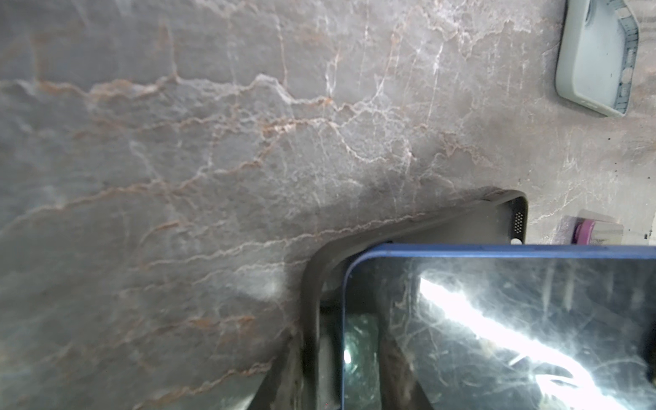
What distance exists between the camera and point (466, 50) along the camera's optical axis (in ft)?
0.407

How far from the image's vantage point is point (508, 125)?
0.506ft

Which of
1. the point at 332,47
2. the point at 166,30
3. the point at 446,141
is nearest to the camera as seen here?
the point at 166,30

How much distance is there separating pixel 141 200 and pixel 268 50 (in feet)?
0.163

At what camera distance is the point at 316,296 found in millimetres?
91

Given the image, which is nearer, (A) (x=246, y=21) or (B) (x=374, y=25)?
(A) (x=246, y=21)

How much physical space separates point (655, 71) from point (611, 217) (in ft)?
0.623

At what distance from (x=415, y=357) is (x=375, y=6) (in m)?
0.113

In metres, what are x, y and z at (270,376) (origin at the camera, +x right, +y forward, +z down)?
(-0.015, 0.076, 0.041)

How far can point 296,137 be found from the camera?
8.8cm

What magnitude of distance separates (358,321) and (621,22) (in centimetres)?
32.8

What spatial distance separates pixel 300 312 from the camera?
98mm

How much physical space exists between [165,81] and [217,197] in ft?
0.096

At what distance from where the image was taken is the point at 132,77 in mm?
64

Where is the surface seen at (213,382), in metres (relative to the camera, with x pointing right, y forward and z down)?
(-0.034, 0.088, 0.049)

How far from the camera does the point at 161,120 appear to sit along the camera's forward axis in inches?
2.68

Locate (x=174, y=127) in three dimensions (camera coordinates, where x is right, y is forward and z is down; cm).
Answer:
(-3.8, 7.0, -1.8)

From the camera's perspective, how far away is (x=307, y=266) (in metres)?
0.097

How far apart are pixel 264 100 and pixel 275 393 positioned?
7.1 centimetres

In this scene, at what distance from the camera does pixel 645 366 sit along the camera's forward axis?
0.311ft

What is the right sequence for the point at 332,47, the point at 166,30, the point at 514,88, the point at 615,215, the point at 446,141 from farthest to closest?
1. the point at 615,215
2. the point at 514,88
3. the point at 446,141
4. the point at 332,47
5. the point at 166,30

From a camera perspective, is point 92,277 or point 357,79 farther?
point 357,79

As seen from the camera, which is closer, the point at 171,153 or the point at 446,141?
the point at 171,153
